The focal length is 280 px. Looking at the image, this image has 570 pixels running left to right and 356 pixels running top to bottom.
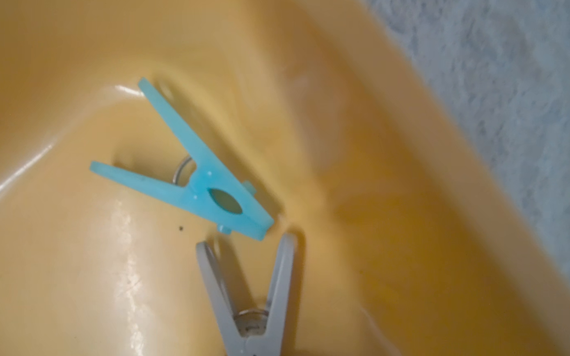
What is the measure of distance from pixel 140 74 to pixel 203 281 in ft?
0.225

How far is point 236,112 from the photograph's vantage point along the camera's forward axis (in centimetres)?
9.7

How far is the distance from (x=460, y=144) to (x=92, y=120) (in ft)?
0.424

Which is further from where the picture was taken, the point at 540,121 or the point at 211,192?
the point at 540,121

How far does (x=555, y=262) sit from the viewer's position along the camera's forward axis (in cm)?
11.0

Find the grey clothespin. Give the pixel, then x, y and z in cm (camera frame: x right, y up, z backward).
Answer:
[251, 341], at (-1.0, -4.7, -7.8)

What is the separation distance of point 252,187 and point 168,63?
49 mm

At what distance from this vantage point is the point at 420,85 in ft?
0.355

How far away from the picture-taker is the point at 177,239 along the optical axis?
3.53 inches

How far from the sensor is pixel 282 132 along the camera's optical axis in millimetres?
98

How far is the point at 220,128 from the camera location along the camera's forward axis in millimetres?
96

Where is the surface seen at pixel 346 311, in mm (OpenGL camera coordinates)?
(21, -44, -94)

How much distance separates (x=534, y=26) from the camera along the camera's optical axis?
0.115 metres

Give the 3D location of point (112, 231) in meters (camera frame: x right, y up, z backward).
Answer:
(-0.059, -0.017, -0.087)

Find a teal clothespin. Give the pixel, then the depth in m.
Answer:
[202,177], 0.080 m

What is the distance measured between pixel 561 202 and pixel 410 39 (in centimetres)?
7.9

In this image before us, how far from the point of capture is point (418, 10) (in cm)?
11.0

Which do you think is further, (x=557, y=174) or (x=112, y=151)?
(x=557, y=174)
